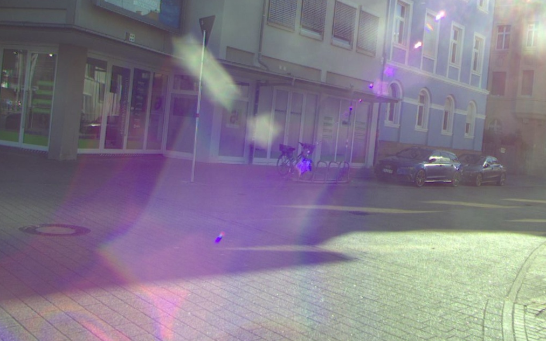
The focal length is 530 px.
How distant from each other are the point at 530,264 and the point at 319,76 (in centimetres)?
1476

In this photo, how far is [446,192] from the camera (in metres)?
19.3

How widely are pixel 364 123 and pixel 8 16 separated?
14.3 metres

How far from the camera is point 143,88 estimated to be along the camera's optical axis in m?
19.3

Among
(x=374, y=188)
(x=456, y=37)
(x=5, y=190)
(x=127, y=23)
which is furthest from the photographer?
(x=456, y=37)

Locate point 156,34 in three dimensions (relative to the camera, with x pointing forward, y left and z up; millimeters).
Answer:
(17641, 3775, 4284)

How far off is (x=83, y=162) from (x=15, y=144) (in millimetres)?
2267

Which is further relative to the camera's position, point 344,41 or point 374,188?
point 344,41

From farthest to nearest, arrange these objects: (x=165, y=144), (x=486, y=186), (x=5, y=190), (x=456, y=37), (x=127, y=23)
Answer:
(x=456, y=37), (x=486, y=186), (x=165, y=144), (x=127, y=23), (x=5, y=190)

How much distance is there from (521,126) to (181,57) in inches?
1237

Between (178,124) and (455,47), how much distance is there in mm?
18173

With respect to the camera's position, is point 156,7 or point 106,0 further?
point 156,7

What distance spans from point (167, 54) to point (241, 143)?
4821 mm

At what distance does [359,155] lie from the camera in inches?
938

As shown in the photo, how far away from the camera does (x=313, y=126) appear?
848 inches

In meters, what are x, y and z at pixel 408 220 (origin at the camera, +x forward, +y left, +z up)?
(11.37, -2.96, -1.05)

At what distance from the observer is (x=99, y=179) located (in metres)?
12.5

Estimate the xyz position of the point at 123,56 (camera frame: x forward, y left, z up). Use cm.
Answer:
(1616, 440, 328)

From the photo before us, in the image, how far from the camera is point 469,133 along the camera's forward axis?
31539 mm

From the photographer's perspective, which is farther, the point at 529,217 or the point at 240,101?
the point at 240,101

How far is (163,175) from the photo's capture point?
14.3 m

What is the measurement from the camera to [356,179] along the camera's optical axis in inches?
764

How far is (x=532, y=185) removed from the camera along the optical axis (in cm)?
2812
